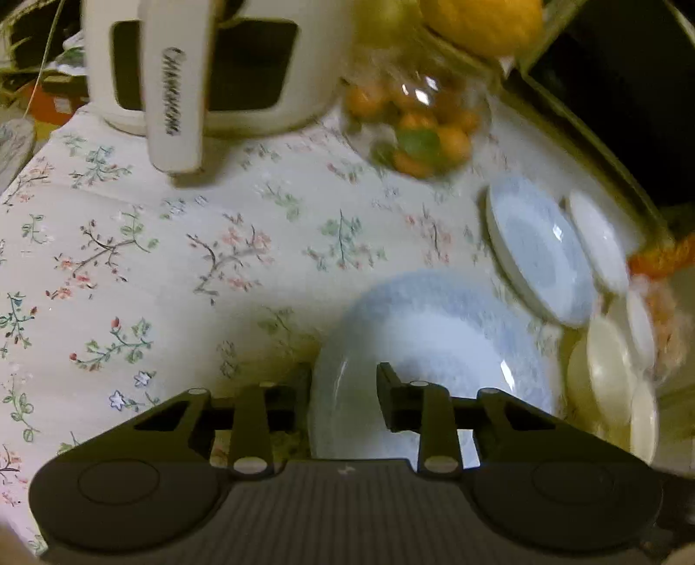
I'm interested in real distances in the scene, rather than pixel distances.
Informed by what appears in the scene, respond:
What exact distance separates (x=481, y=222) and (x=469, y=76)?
0.462ft

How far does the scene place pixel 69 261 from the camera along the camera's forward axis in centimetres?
15.1

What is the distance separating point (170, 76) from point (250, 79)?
0.08 meters

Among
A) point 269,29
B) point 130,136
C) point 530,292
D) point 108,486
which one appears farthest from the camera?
point 530,292

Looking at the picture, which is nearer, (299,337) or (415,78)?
(299,337)

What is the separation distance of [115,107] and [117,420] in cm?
22.1

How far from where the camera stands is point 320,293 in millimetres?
202

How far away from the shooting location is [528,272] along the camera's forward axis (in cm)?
29.1

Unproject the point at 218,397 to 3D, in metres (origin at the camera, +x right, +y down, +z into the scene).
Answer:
(-0.068, 0.055, 0.157)

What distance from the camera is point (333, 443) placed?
0.512ft

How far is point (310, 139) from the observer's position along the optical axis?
250 mm

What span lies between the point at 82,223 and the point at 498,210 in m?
0.37

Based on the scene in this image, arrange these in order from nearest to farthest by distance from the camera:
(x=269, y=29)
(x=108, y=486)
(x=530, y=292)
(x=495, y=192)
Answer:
(x=108, y=486) < (x=269, y=29) < (x=530, y=292) < (x=495, y=192)

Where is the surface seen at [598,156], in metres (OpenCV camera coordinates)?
(0.396, -0.217, 0.353)

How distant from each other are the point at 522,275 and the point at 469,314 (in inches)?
3.06

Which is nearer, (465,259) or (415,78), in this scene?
(415,78)

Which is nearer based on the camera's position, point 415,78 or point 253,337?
point 253,337

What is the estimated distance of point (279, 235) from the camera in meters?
0.21

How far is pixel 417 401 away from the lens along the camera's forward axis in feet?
0.33

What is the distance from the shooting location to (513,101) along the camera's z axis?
0.34m

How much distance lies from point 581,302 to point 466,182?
18.8 centimetres

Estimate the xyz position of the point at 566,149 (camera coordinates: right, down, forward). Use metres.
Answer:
(0.329, -0.217, 0.361)

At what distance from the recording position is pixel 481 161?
33.9 centimetres
